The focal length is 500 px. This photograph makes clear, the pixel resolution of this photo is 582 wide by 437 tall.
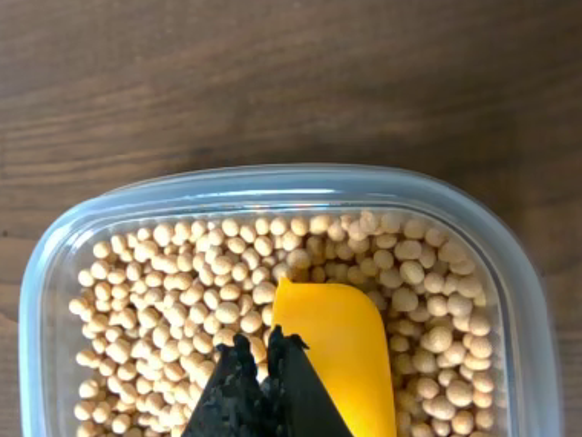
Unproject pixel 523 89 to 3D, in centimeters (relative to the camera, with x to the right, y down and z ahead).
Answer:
(8.7, -4.9, 19.4)

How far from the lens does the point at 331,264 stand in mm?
161

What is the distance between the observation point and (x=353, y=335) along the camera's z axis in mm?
139

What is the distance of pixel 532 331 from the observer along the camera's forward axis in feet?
0.413

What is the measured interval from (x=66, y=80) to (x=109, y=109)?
3.2cm

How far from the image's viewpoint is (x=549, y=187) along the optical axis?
0.626 feet

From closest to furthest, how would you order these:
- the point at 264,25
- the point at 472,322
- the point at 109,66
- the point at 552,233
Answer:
the point at 472,322
the point at 552,233
the point at 264,25
the point at 109,66

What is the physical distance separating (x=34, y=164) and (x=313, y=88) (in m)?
0.153

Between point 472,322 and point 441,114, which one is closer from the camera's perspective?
point 472,322

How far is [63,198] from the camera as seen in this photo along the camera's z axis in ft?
0.807

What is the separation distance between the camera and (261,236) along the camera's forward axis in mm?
161

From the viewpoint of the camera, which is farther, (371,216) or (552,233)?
(552,233)

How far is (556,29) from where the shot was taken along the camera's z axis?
0.626 ft

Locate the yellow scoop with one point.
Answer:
(333,336)

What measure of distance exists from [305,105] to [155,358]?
0.392ft

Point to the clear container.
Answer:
[49, 279]

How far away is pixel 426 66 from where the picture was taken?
20.3cm

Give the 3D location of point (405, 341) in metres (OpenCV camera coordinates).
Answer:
(0.034, 0.037, 0.154)

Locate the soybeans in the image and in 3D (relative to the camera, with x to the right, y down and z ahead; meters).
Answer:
(169, 319), at (-0.042, 0.035, 0.169)

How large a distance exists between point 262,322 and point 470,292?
0.063m
